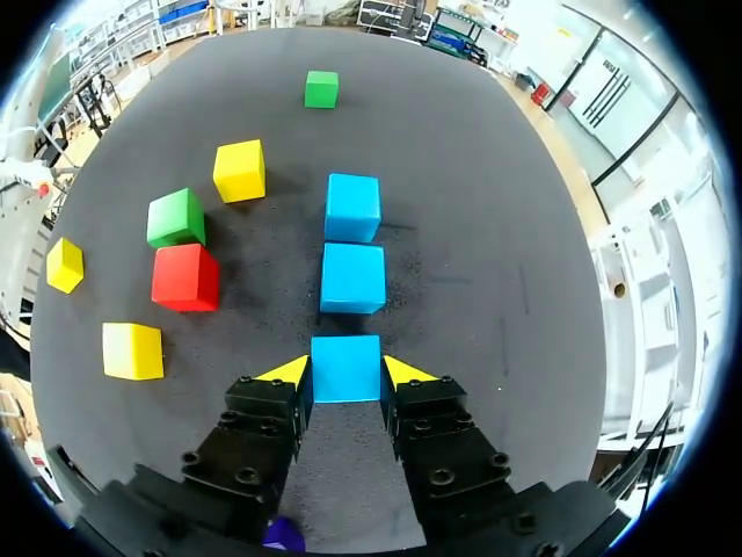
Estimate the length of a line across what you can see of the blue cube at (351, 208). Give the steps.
Real size: about 3.0 cm
Edge pixels: (326, 207), (380, 210)
Apparent size = sqrt((380 - 326)^2 + (210 - 207)^2) = 54 px
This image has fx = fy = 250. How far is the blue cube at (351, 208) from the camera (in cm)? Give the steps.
Distance = focal length * real size / apparent size = 250 * 3.0 / 54 = 13.9 cm
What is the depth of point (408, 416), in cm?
6.5
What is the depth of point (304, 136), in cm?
18.2
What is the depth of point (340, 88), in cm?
21.9
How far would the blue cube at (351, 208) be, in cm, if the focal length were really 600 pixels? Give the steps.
Distance = focal length * real size / apparent size = 600 * 3.0 / 54 = 33.3 cm
